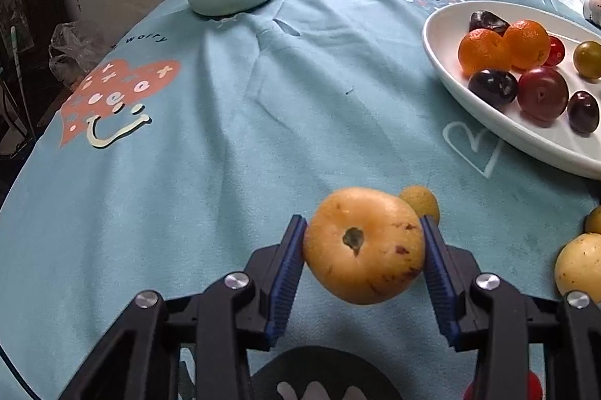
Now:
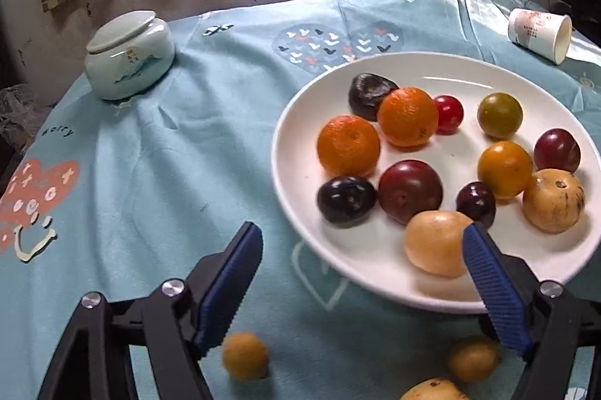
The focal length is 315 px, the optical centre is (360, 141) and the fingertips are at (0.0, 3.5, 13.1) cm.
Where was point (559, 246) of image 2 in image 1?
out of view
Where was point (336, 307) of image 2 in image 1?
[491, 176]
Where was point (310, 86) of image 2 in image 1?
[440, 10]
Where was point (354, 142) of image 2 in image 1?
[495, 47]
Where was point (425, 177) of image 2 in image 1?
[557, 77]
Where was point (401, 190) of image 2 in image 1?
[540, 87]
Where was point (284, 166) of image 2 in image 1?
[437, 59]
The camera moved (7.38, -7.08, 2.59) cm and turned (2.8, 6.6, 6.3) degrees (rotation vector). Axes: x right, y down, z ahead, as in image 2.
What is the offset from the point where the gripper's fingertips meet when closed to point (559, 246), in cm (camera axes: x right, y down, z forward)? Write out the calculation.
Match in image 1: out of view, so can't triangulate
Depth ≈ 16.9 cm
Right of the camera ≈ 13.1 cm
Down from the camera ≈ 7.0 cm
Offset = (right, down, depth) - fingertips = (13.1, 7.0, 16.9) - (0.0, 3.5, 13.1) = (13.1, 3.5, 3.8) cm
Would the fingertips close on that exact spot? no
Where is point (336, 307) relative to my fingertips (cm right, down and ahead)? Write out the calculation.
Match in image 1: (491, 176)
Lens distortion: too large to triangulate
Depth ≈ 15.9 cm
Right of the camera ≈ -1.4 cm
Down from the camera ≈ 9.4 cm
Offset = (right, down, depth) - fingertips = (-1.4, 9.4, 15.9) - (0.0, 3.5, 13.1) = (-1.4, 5.9, 2.8) cm
Would the fingertips close on that exact spot? no
